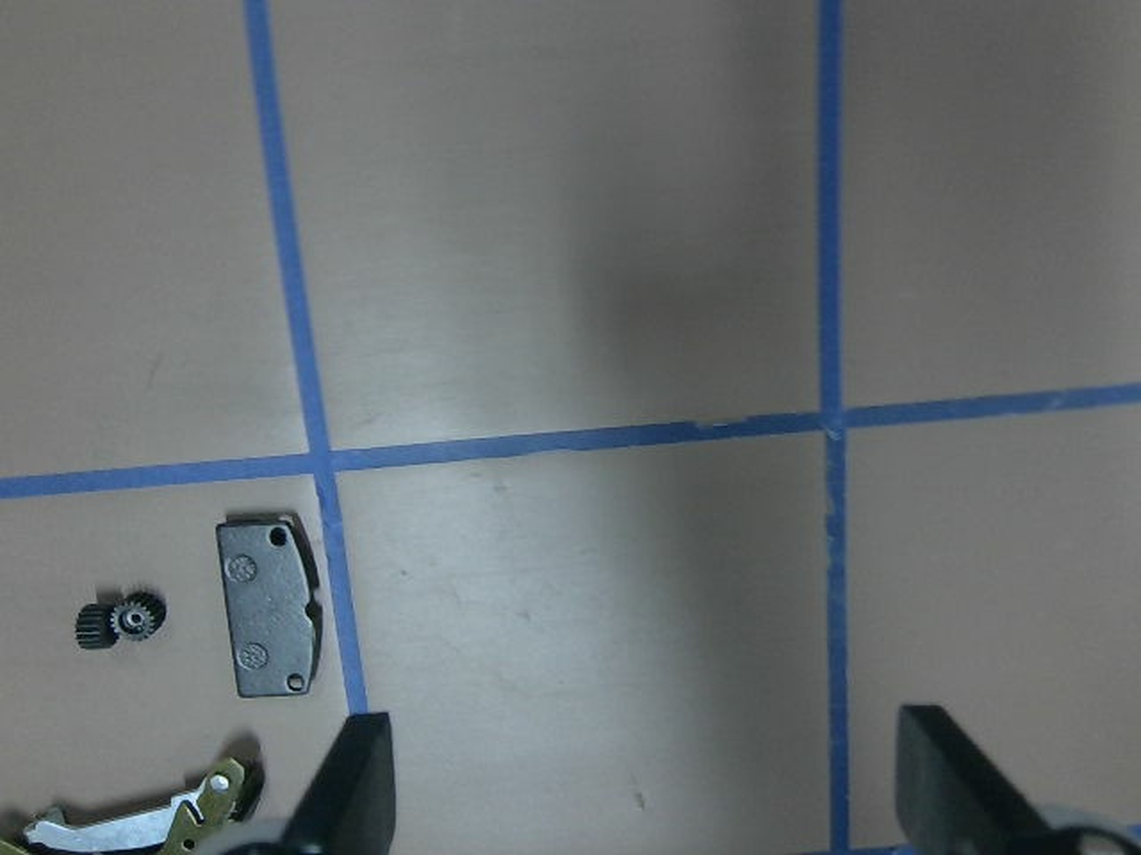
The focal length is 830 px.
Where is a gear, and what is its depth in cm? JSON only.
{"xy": [136, 618], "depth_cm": 40.1}
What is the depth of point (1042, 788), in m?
0.430
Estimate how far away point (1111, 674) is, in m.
0.416
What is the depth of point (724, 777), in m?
0.427
